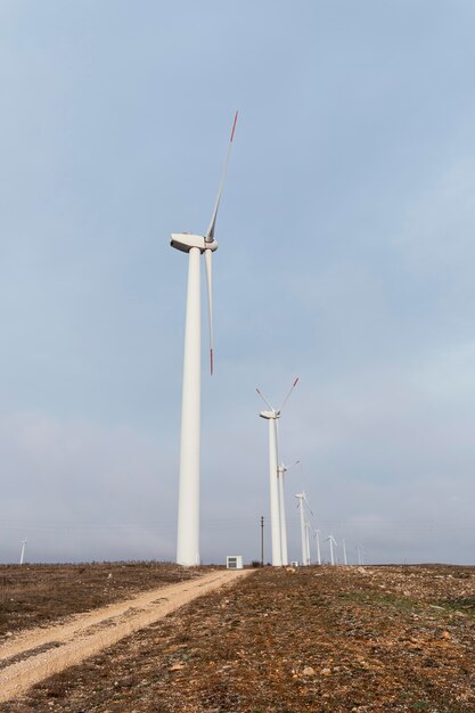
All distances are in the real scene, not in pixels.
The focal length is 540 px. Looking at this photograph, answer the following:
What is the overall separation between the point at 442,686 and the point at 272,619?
10072mm

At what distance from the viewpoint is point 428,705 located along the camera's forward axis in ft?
36.6

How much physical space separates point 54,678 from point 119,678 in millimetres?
1808

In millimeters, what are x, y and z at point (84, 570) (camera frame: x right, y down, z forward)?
(-13348, 18677, 47562)

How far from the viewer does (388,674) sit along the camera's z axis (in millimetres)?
13250

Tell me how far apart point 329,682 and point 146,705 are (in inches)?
168

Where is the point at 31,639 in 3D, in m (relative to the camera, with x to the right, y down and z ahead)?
(-7.74, 10.62, 20.41)

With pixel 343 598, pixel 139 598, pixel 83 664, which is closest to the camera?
pixel 83 664

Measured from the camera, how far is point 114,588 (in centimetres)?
3544

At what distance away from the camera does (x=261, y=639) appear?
17.7 metres

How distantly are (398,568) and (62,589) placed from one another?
2583 cm

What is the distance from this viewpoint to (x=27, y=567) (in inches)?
2066

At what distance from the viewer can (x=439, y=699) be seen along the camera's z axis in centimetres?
1144

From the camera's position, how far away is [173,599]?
29656 millimetres

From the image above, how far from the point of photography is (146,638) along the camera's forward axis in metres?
19.5

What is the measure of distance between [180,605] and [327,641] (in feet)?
40.1

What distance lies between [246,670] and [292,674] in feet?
4.24

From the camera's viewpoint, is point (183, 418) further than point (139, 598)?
Yes

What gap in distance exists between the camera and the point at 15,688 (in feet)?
45.3

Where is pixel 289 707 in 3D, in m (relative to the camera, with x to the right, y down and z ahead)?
(1.09, 7.29, 11.29)

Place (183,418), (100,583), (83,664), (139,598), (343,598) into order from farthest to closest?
(183,418) > (100,583) > (139,598) > (343,598) > (83,664)

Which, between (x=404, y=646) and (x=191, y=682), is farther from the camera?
(x=404, y=646)

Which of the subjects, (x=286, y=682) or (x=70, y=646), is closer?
(x=286, y=682)
